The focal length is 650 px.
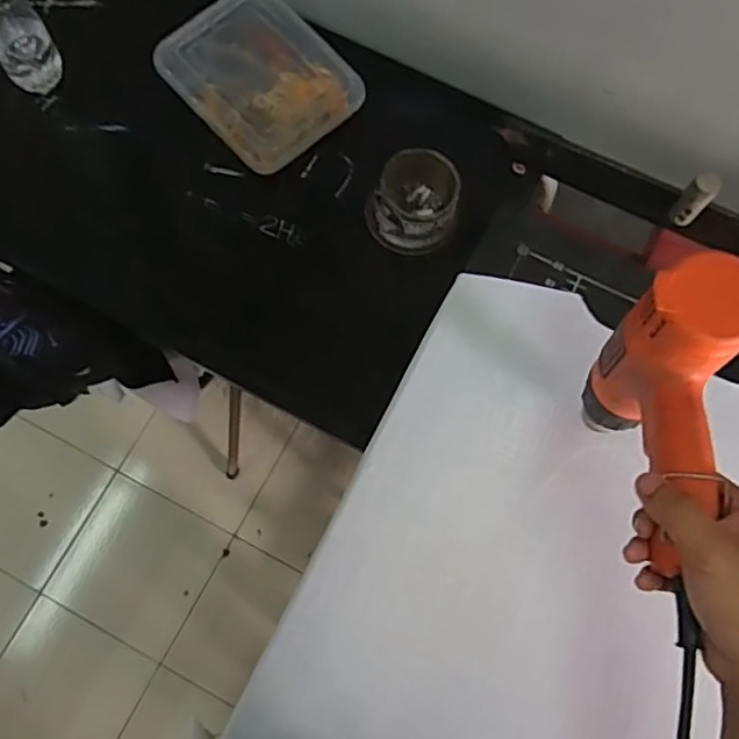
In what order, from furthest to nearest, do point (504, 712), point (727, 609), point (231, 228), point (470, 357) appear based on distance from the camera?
point (231, 228) → point (470, 357) → point (504, 712) → point (727, 609)

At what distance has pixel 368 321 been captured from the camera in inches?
33.38

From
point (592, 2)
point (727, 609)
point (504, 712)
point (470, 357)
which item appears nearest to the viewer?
point (727, 609)

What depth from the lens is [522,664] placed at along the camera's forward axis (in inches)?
20.96

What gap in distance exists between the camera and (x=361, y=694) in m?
0.517

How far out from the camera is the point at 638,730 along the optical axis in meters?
0.515

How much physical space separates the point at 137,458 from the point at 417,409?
1119 millimetres

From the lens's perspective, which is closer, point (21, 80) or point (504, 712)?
point (504, 712)

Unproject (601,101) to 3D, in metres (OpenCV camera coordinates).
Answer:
(0.260, -0.297, 0.788)

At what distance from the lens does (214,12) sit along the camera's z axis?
0.825m

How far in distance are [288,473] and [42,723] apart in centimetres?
74.5

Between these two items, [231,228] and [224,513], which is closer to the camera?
[231,228]

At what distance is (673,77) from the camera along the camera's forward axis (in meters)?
0.745

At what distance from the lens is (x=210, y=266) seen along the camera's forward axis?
2.554ft

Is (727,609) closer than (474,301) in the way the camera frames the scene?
Yes

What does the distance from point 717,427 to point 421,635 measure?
345mm

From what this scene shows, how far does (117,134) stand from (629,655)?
0.834 meters

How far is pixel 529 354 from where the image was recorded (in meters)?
0.624

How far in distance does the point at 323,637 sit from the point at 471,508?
0.562 feet

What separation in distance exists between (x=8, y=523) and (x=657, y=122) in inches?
58.15

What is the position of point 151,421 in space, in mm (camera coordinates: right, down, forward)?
(-525, 130, 1530)

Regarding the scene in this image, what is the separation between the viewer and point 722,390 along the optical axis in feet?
2.069

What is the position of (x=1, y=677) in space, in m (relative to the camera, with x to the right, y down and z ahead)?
(-0.803, 0.674, 1.316)
